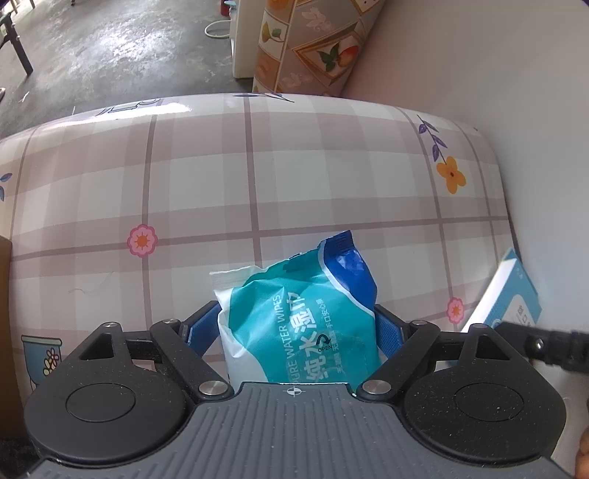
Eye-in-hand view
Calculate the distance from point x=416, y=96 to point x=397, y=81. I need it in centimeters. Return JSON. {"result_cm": 6.4}
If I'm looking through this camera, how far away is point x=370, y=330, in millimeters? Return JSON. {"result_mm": 118}
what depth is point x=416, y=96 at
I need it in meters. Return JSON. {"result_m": 0.352}
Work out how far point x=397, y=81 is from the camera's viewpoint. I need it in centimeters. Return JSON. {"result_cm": 39.0}
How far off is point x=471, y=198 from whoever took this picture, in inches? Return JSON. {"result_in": 8.4}
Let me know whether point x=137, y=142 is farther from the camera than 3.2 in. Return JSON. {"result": true}
